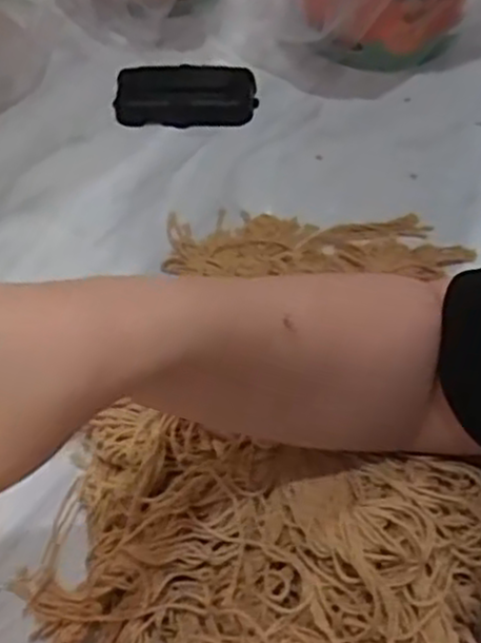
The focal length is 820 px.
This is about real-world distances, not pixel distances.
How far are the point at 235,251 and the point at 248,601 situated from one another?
243 millimetres

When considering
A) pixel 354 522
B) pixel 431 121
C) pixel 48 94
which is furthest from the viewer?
pixel 48 94

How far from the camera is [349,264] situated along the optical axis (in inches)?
21.38

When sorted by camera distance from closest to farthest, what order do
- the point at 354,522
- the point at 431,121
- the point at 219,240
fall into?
the point at 354,522 < the point at 219,240 < the point at 431,121

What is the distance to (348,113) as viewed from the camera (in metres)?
0.638

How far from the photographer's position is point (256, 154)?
0.613m

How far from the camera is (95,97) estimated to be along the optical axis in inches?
26.54

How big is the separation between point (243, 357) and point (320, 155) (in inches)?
13.74

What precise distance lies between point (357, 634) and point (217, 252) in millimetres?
267

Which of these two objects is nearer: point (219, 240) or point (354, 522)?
point (354, 522)

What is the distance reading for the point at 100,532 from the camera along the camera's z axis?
0.446 metres

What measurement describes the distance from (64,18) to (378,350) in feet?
1.630

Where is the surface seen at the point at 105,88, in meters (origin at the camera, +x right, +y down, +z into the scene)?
(-0.109, -0.188, 0.677)

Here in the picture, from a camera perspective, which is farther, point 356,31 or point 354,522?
point 356,31

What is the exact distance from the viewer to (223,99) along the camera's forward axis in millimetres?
632

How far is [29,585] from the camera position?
43.9 cm

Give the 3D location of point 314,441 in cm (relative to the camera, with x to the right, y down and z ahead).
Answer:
(3.4, 5.6, 37.9)

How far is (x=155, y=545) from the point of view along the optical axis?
0.395 metres

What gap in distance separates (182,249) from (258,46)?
0.755ft

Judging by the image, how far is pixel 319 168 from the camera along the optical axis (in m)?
0.612

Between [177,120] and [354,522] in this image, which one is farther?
[177,120]

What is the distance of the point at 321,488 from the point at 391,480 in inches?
1.47

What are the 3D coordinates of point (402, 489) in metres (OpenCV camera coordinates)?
(0.082, 0.086, 0.410)
